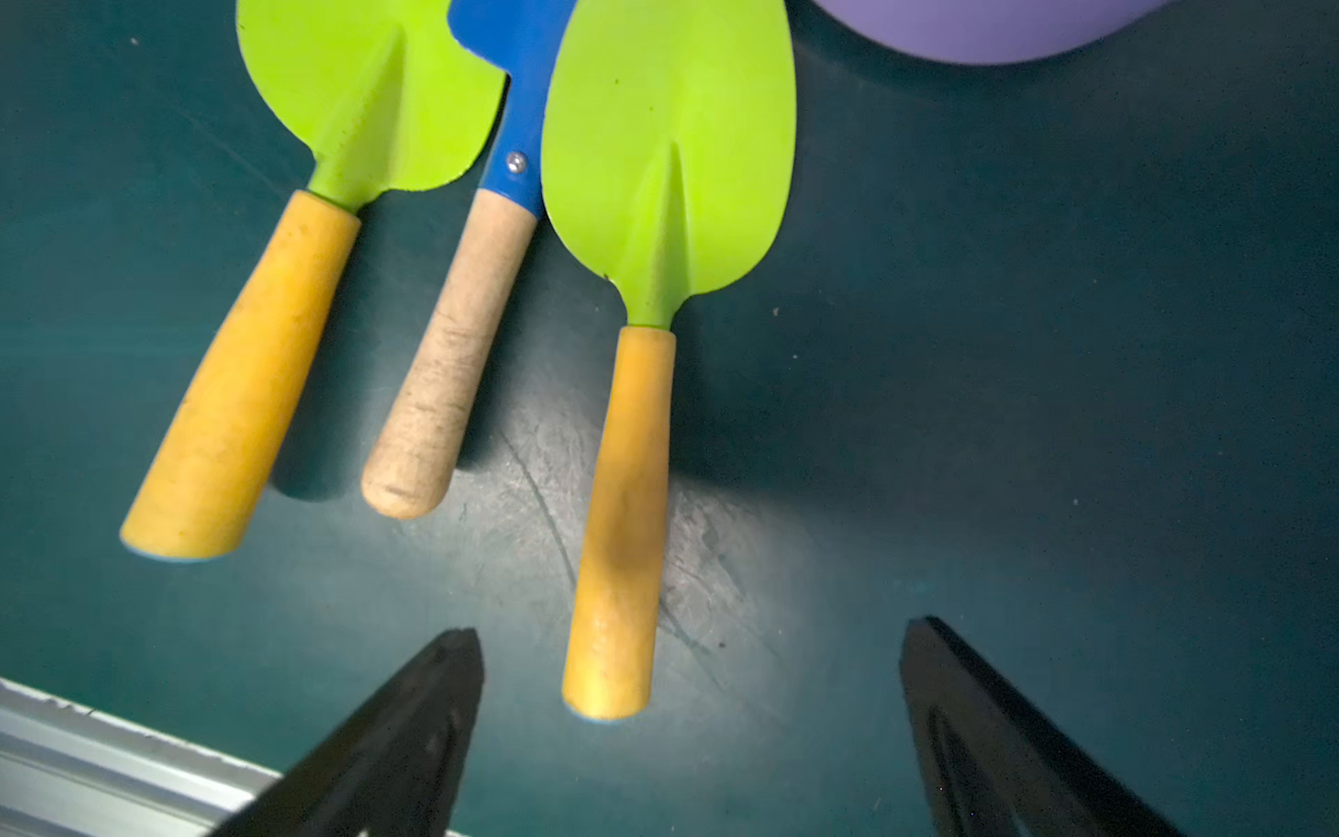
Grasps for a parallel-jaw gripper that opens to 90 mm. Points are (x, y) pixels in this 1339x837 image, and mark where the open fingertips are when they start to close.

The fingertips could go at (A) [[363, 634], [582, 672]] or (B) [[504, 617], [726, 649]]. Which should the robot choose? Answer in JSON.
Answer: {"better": "B", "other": "finger_hits_object"}

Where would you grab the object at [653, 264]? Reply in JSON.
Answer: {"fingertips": [[567, 441], [708, 463]]}

